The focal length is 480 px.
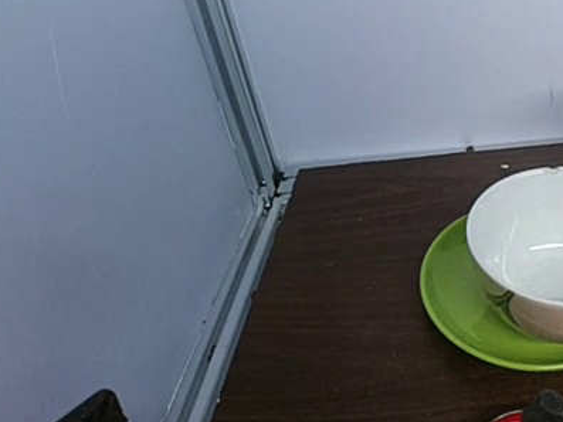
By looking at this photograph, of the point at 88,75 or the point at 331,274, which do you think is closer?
the point at 88,75

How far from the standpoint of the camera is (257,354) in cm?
30.8

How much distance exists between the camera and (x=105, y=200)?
298mm

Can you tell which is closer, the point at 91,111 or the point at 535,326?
the point at 535,326

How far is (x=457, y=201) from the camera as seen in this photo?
382 millimetres

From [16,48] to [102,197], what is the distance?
0.360 ft

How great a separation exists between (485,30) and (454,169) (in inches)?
5.39

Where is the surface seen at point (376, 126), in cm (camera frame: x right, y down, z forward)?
(9.9, -8.8, 48.5)

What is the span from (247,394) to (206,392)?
0.029 metres

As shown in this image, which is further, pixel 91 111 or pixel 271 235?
pixel 271 235

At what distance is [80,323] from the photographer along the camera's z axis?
26.1 cm

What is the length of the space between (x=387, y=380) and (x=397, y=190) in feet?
0.660

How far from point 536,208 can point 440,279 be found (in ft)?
0.257

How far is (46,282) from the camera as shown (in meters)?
0.239

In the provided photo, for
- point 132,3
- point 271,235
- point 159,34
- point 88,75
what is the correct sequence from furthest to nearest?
point 271,235, point 159,34, point 132,3, point 88,75

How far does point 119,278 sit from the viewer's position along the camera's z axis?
0.302 metres

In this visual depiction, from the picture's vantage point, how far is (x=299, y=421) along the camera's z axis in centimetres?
25.7

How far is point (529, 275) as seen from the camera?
269 mm

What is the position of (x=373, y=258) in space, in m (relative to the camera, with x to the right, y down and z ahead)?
(0.070, 0.036, 0.356)

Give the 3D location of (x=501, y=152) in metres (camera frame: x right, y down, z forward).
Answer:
(0.211, -0.055, 0.423)

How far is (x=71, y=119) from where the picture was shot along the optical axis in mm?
269

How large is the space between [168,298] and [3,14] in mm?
229

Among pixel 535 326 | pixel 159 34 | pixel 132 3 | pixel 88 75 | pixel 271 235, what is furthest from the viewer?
pixel 271 235
